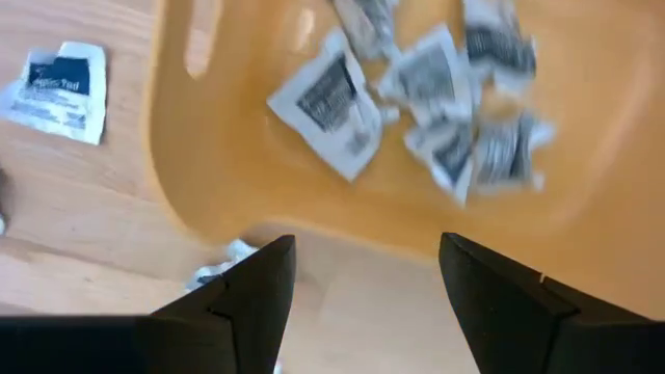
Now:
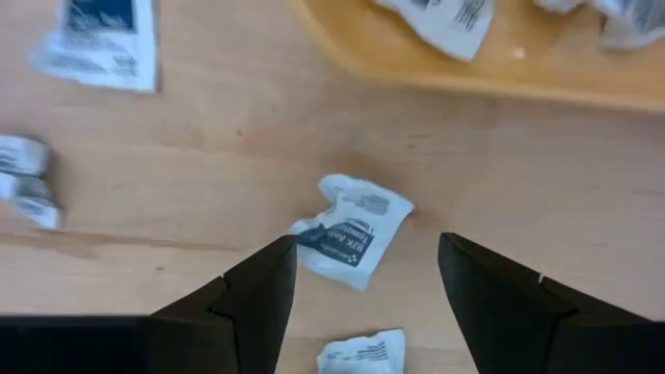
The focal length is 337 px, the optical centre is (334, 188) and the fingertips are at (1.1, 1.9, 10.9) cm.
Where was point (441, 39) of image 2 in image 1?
[332, 159]
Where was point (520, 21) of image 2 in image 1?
[401, 155]
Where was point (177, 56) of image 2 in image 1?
[121, 119]
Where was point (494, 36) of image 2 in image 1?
[377, 162]
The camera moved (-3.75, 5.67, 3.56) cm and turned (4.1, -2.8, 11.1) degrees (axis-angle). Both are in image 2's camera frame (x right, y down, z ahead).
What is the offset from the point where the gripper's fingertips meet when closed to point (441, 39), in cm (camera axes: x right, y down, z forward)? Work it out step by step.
Same point in image 1: (332, 159)
Lens distortion: small
Without the rotation = (332, 159) rotated by (-4.1, 2.8, -11.1) degrees = (345, 182)
Parallax in y = 182 - 39 = 143 px
Pixels from centre = 182 - 188 = -6 px
Depth = (focal length * move down - pixels from centre * move ahead) / parallax = (337 * 5.67 - (-6) * 3.56) / 143 = (1910.79 - (-21.36)) / 143 = 1932.15 / 143 = 13.5 cm
Right of the camera = (x - centre x) * depth / focal length = (441 - 334) * 13.5 / 337 = 4.3 cm
Down from the camera = (y - centre y) * depth / focal length = (39 - 188) * 13.5 / 337 = -6.0 cm
From the fingertips = (right, down, depth) - fingertips = (4.3, -6.0, 13.5) - (1.1, 1.9, 10.9) = (3.2, -7.9, 2.6) cm
Would the fingertips close on that exact spot? no
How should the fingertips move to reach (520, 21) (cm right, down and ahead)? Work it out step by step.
Same point in image 1: (401, 155)
Lens distortion: small
Without the rotation = (401, 155) rotated by (-4.1, 2.8, -11.1) degrees = (412, 165)
Parallax in y = 165 - 21 = 144 px
Pixels from centre = 165 - 188 = -23 px
Depth = (focal length * move down - pixels from centre * move ahead) / parallax = (337 * 5.67 - (-23) * 3.56) / 144 = (1910.79 - (-81.88)) / 144 = 1992.67 / 144 = 13.8 cm
Right of the camera = (x - centre x) * depth / focal length = (520 - 334) * 13.8 / 337 = 7.6 cm
Down from the camera = (y - centre y) * depth / focal length = (21 - 188) * 13.8 / 337 = -6.8 cm
From the fingertips = (right, down, depth) - fingertips = (7.6, -6.8, 13.8) - (1.1, 1.9, 10.9) = (6.5, -8.7, 2.9) cm
Would the fingertips close on that exact spot? no
